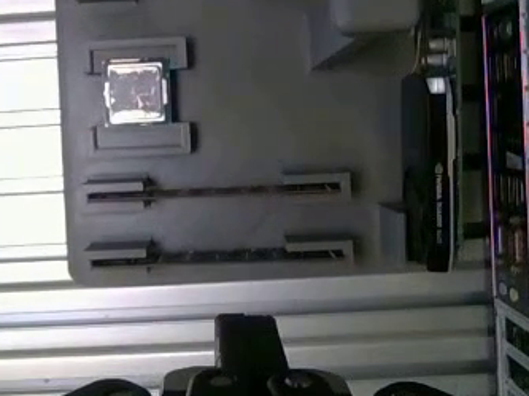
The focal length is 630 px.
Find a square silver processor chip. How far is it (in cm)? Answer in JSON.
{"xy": [135, 85], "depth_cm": 34.1}
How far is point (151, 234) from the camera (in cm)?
35.3
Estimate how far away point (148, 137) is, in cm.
34.4
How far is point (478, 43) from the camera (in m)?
0.352
